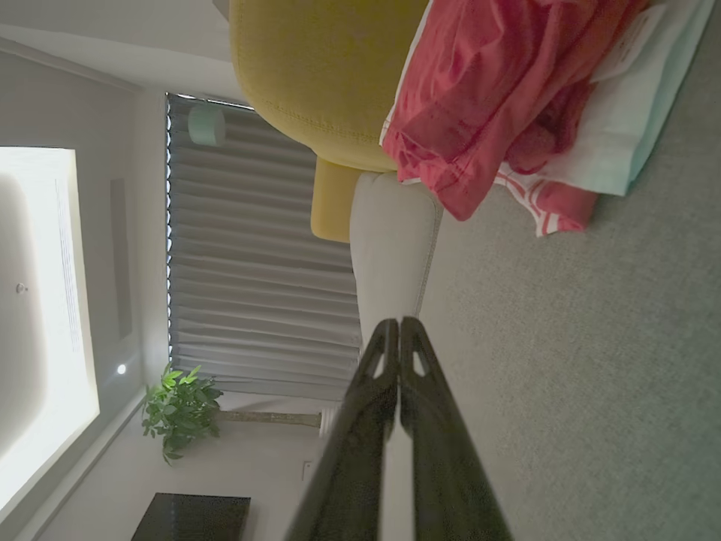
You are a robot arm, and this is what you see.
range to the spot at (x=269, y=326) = 4.20 m
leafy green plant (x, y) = (x=181, y=409)
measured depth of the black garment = black garment not found
